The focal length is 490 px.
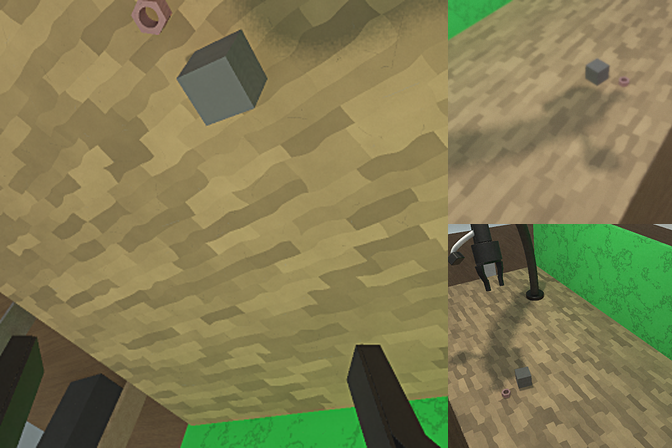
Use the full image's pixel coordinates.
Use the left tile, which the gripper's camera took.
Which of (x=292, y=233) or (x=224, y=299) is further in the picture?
(x=224, y=299)

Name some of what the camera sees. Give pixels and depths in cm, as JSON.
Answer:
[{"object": "nut", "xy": [148, 22], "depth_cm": 39.0}, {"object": "cube", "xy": [223, 79], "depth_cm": 36.3}]

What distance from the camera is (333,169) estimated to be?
0.449 meters

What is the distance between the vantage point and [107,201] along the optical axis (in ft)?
1.869

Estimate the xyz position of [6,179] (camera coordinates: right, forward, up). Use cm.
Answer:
(-26.8, 59.6, 5.4)

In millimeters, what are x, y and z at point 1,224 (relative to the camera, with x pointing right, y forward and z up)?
(-308, 670, -1)

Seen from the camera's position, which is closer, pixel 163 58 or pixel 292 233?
pixel 163 58

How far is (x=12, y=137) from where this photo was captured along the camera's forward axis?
539 mm

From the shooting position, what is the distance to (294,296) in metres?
0.597

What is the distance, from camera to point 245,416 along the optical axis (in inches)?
34.68

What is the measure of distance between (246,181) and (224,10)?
16.7 centimetres

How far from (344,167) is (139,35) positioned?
210mm

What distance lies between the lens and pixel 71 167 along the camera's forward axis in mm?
546

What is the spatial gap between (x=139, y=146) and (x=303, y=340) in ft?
1.122

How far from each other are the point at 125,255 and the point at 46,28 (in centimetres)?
30.0

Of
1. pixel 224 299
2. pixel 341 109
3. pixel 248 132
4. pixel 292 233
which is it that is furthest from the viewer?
pixel 224 299

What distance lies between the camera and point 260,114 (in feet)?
1.410

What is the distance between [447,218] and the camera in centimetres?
45.3
